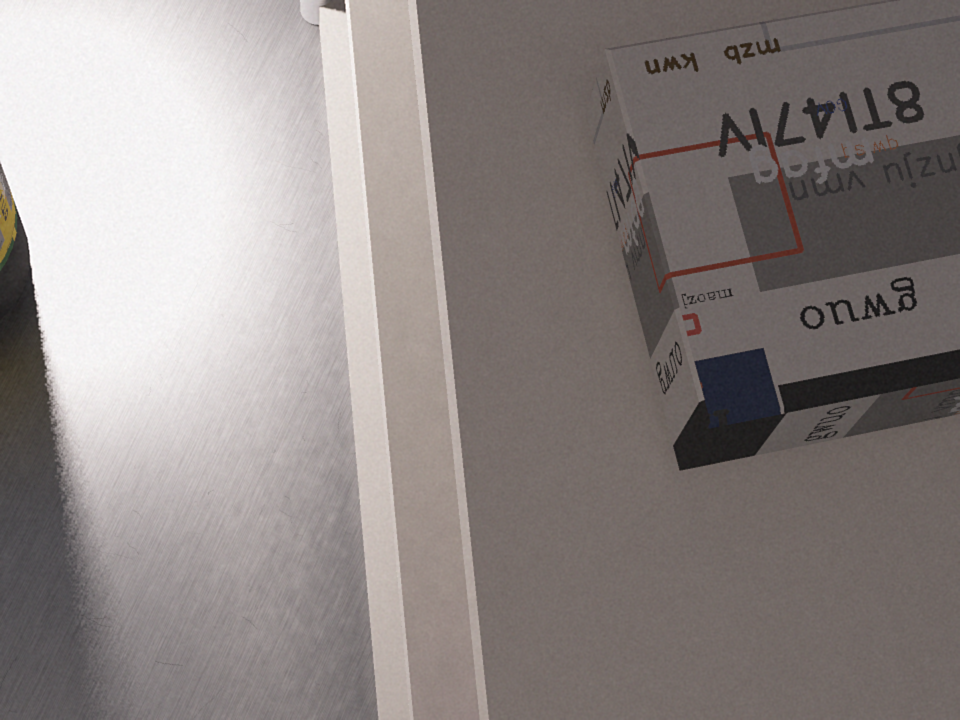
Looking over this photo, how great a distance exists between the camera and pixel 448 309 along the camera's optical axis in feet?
1.230

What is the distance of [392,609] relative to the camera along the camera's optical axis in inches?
32.01

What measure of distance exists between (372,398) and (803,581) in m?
0.487

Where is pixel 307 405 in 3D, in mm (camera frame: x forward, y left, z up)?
(856, 72, -19)

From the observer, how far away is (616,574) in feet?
1.188

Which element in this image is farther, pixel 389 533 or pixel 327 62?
pixel 327 62

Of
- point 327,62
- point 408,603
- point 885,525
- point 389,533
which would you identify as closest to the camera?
point 885,525

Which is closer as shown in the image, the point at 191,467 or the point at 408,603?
the point at 408,603

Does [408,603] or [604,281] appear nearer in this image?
[604,281]

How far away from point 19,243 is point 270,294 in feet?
0.348

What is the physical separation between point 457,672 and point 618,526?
8.90 inches

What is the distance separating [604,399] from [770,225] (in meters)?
0.045

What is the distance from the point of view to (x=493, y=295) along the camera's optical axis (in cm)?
37.7

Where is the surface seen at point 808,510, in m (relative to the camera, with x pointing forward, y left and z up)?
(0.368, -0.059, -0.027)

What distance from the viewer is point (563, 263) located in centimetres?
38.0

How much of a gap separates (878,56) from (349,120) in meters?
0.529

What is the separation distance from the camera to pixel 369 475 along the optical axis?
829 millimetres

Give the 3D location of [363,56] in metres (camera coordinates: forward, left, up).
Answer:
(0.638, 0.036, 0.094)

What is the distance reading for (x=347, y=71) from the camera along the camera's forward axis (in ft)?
2.902

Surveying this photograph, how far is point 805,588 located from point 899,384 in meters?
0.042

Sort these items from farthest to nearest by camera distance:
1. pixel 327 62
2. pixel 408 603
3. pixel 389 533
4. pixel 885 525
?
1. pixel 327 62
2. pixel 389 533
3. pixel 408 603
4. pixel 885 525

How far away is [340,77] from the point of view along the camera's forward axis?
88.3cm

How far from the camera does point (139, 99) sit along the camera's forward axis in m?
0.893
